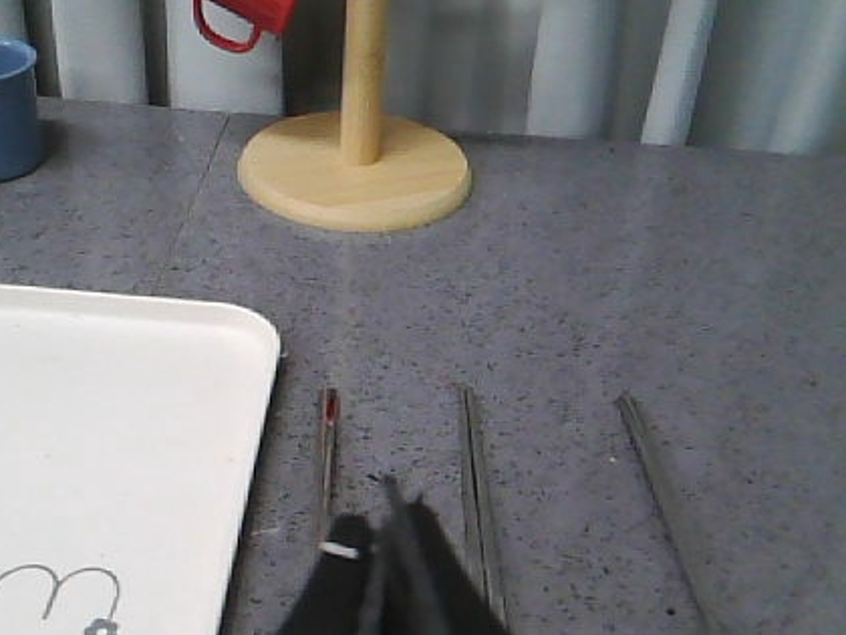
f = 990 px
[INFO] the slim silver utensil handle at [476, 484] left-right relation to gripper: right
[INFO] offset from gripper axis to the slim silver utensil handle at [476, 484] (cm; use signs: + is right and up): (4.0, -14.0)
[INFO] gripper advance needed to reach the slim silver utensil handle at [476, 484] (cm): 26.5
